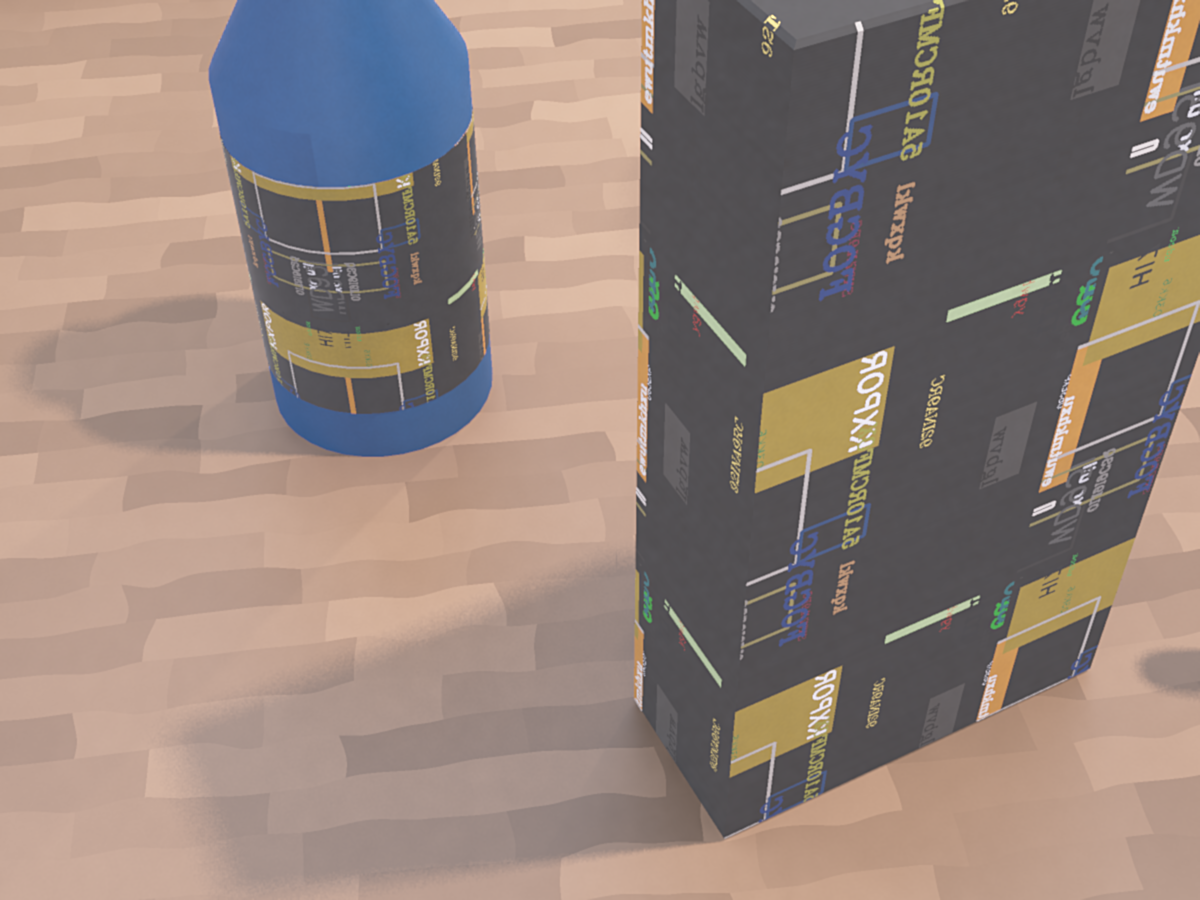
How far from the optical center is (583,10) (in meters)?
0.55

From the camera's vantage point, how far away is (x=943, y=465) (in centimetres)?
26.3

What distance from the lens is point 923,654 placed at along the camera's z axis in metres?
0.30

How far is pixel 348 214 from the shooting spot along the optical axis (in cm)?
34.0

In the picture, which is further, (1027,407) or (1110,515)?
(1110,515)

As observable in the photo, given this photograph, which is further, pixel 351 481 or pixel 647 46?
pixel 351 481

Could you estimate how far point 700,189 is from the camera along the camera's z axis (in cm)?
22.5

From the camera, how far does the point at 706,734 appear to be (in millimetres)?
302

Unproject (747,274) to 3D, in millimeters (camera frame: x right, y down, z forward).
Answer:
(21, -25, 220)

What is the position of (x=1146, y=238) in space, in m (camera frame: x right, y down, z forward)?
(0.087, -0.034, 0.248)

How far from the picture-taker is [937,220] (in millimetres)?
221

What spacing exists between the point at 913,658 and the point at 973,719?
0.04 m

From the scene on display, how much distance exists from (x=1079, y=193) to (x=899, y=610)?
0.09 meters

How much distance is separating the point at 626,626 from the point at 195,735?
0.10m

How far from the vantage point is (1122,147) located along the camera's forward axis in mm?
230

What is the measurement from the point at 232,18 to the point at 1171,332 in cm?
20.2

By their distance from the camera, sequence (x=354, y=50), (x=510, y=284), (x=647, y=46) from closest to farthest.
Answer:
(x=647, y=46)
(x=354, y=50)
(x=510, y=284)

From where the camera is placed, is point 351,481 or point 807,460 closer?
point 807,460

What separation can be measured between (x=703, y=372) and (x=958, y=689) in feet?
0.37

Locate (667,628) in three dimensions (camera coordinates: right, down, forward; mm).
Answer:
(13, 35, 302)

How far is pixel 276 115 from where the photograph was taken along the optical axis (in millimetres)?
327

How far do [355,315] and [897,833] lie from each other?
0.543ft

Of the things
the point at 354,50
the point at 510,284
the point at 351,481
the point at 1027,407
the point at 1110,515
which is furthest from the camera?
the point at 510,284
